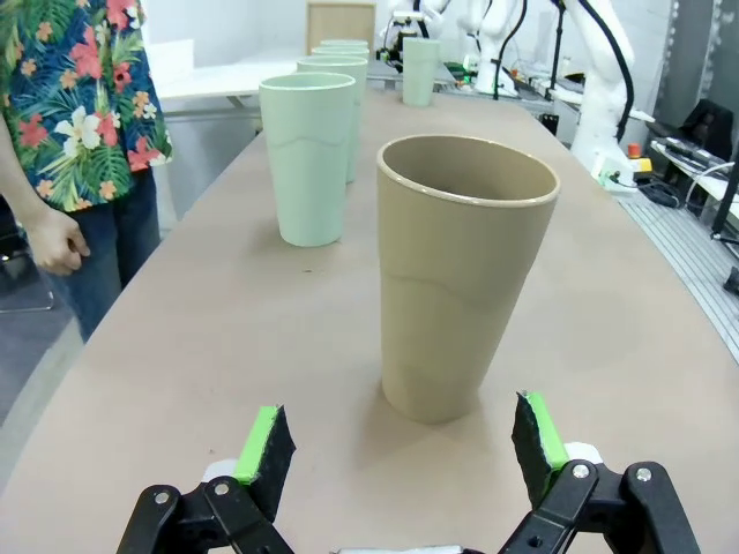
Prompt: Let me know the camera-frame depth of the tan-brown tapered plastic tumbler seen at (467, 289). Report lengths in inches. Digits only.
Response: 6.9

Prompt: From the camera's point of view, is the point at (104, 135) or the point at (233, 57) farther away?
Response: point at (233, 57)

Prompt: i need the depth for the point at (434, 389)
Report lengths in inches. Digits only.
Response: 8.9

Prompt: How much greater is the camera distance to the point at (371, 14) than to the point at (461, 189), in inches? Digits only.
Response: 74.3

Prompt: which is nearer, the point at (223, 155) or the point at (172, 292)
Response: point at (172, 292)

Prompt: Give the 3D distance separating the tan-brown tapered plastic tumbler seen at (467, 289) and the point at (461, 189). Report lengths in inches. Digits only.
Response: 3.1

